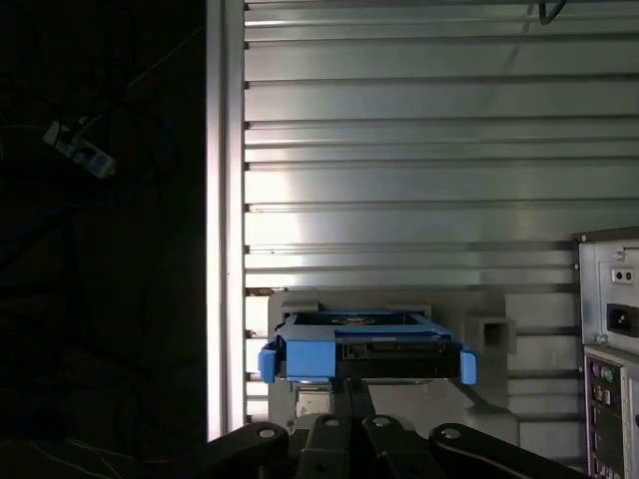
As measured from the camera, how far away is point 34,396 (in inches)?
47.57

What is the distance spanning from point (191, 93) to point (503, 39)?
108.0cm

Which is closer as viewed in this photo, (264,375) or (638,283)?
(264,375)

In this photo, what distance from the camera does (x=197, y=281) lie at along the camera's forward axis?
1.215 meters

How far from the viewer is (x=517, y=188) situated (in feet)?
1.217

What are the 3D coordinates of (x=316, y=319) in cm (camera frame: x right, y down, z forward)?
(-0.3, 5.9, 30.9)

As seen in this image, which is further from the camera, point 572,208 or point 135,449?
point 135,449

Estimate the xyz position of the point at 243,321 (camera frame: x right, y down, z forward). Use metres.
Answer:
(-0.072, 0.073, 0.372)

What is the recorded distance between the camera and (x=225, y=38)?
1.263 ft

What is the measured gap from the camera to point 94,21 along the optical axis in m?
1.251

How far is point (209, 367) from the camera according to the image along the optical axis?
37.0 centimetres

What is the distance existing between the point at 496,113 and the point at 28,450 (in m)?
1.558

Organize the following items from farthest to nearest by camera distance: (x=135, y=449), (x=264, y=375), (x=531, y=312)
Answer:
1. (x=135, y=449)
2. (x=531, y=312)
3. (x=264, y=375)

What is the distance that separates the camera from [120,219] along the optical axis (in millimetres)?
1223

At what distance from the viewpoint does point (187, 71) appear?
1.246m

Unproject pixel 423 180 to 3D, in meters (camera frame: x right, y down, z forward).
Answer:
(0.099, -0.061, 0.374)

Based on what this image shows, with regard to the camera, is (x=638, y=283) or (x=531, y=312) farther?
(x=531, y=312)

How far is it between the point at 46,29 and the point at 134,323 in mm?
980

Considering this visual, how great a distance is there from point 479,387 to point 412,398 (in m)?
0.063

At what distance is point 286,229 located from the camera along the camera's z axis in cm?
37.5

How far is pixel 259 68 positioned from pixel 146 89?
3.412 ft

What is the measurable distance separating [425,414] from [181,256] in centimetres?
101.5

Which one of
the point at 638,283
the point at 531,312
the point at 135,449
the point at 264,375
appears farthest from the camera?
the point at 135,449
